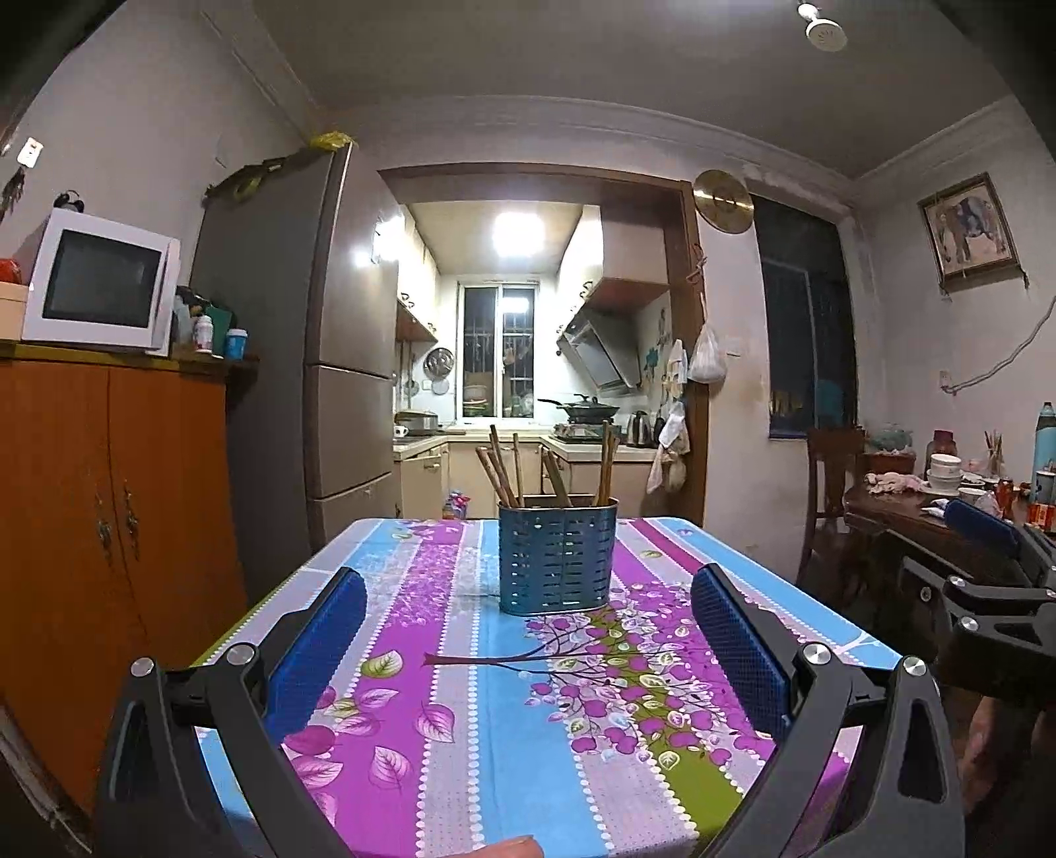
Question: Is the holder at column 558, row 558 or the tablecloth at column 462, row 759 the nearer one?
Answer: tablecloth

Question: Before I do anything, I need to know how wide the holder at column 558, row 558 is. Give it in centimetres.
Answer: 13.9

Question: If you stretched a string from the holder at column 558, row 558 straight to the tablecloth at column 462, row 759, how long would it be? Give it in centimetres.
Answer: 27.5

